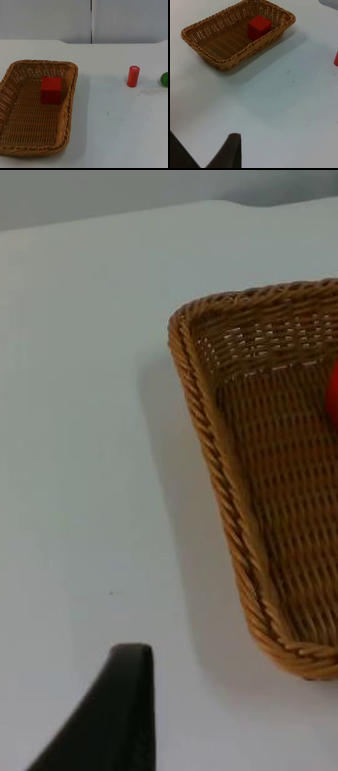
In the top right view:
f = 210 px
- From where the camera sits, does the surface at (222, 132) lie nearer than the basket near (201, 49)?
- Yes
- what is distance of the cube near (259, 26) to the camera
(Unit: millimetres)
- 590 millimetres
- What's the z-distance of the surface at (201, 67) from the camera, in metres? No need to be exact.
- 0.58 metres
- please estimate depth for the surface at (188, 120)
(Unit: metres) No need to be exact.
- 0.47 metres
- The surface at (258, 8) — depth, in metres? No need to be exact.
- 0.70 metres
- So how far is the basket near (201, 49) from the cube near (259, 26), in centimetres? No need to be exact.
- 17 centimetres
